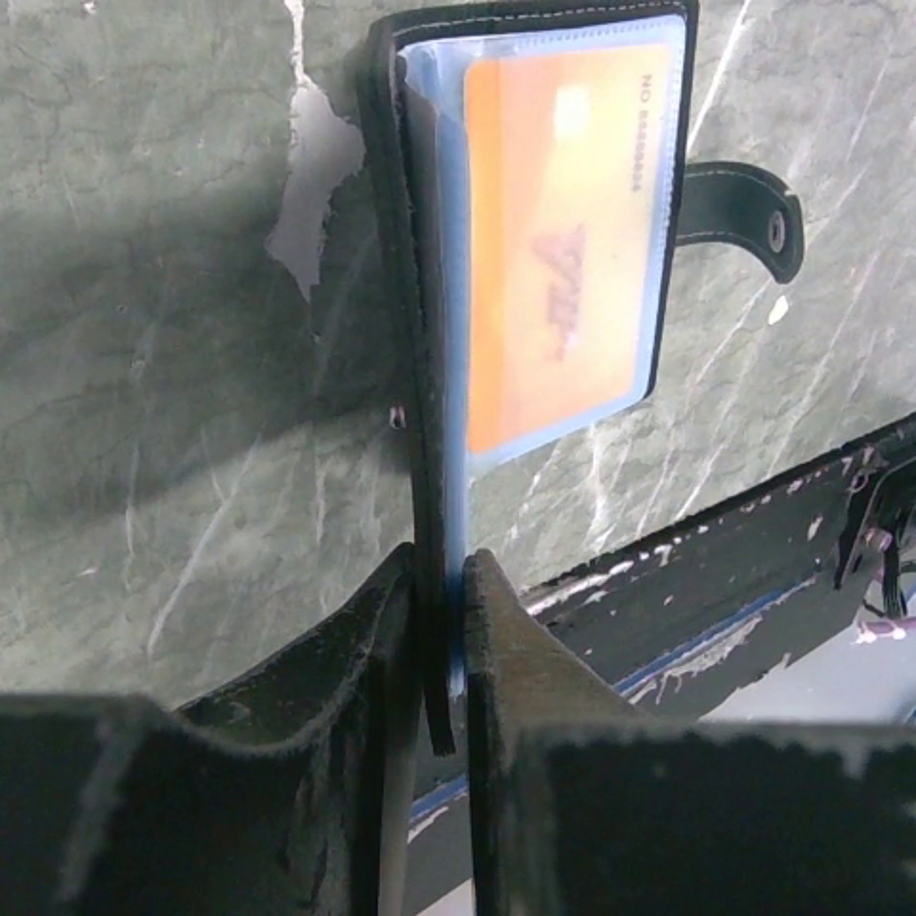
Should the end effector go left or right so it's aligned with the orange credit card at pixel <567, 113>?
right

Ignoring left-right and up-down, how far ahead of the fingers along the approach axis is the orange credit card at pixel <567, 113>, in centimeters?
8.1 centimeters

